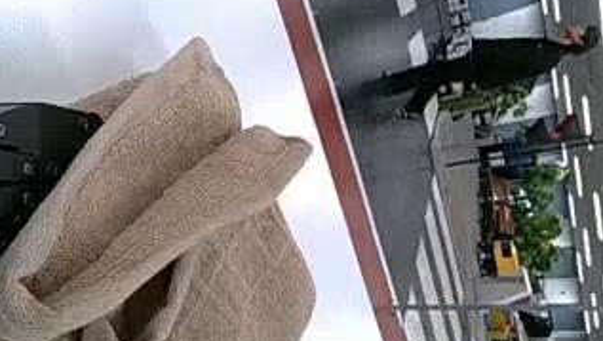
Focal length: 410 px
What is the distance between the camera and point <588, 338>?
Roughly 1085.2 cm.
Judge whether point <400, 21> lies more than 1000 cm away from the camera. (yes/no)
No.
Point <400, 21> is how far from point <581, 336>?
Roughly 977.3 cm.
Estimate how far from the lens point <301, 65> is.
Looks like 269.3 cm.
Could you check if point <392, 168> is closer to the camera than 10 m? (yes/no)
Yes.
